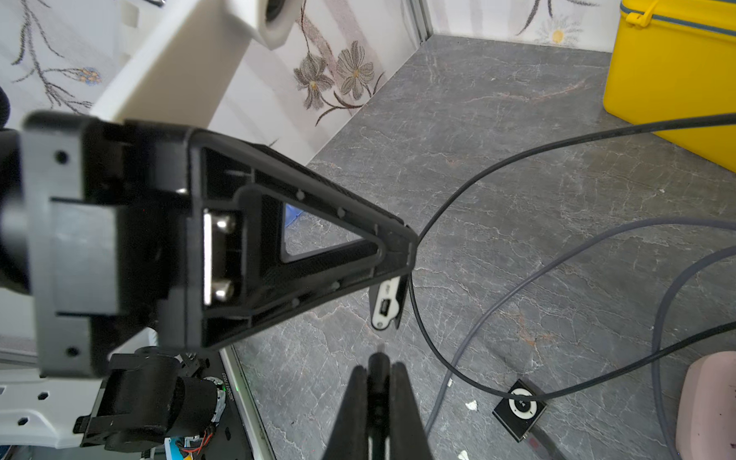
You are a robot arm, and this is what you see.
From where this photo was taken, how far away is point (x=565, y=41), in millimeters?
484 mm
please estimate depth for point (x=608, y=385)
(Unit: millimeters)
249 mm
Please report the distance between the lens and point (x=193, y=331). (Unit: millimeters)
91 mm
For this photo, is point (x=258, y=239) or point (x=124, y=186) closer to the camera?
Point (x=124, y=186)
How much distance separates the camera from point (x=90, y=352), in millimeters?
77 mm
